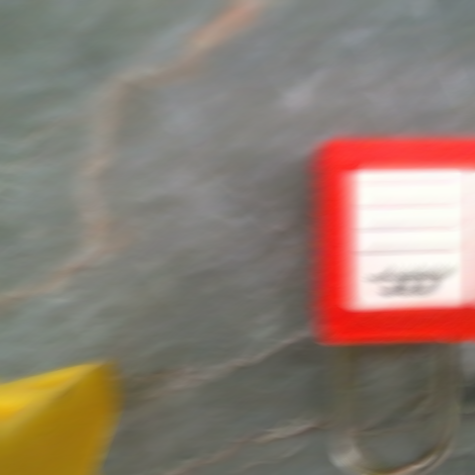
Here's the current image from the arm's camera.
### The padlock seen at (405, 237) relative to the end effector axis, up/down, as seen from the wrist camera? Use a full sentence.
The up/down offset of the padlock seen at (405, 237) from the tool axis, in the tool frame, is 35 millimeters up.

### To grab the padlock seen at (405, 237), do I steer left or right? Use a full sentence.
The padlock seen at (405, 237) is positioned to the gripper's right.

